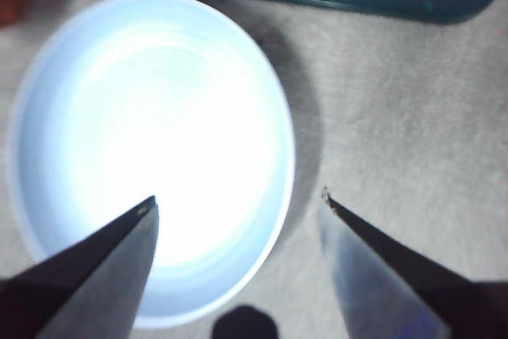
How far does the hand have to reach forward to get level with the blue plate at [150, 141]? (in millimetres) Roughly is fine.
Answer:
128 mm
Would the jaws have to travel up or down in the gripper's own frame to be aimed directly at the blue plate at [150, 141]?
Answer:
down
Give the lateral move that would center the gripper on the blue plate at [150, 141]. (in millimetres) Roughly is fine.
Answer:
60 mm to the left
